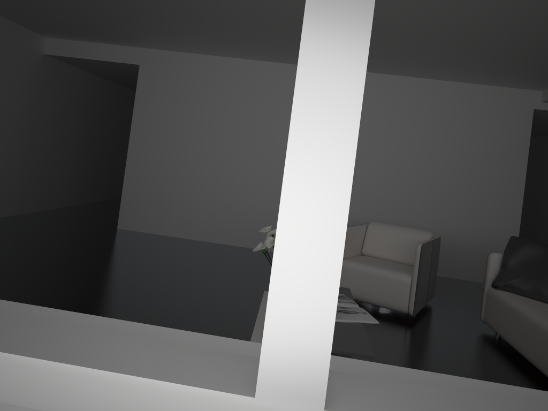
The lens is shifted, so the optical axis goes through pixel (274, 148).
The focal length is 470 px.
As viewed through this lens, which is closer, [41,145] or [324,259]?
[324,259]

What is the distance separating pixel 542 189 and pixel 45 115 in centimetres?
835

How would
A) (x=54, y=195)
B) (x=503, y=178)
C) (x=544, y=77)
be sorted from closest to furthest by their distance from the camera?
(x=544, y=77) < (x=503, y=178) < (x=54, y=195)

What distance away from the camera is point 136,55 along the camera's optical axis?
6488 mm

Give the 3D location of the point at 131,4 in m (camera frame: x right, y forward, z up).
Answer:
(-1.36, 4.50, 1.38)

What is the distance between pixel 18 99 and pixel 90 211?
222cm

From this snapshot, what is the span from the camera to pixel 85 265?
4.40 meters

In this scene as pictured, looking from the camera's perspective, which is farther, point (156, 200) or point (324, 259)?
point (156, 200)

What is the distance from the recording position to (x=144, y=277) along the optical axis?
426 centimetres

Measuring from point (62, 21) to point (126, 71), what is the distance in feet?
5.97

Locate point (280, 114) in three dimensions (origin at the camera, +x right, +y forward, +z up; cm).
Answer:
(9, 627, 46)

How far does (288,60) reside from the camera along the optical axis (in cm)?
607

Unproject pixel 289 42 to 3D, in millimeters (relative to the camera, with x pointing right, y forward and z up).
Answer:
(173, 5164, 1166)

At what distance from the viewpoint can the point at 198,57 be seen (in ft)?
21.0

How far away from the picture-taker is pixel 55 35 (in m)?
6.37

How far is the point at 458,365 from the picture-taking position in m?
3.14

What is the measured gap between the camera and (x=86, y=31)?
5900 mm

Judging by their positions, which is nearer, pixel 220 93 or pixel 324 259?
pixel 324 259

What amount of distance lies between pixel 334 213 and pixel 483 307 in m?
4.07

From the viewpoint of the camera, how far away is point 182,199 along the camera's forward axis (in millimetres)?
6358

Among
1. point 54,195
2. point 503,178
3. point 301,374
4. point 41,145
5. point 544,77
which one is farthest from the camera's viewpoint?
point 54,195

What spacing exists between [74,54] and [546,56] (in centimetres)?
578

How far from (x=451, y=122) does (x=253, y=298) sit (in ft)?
11.7
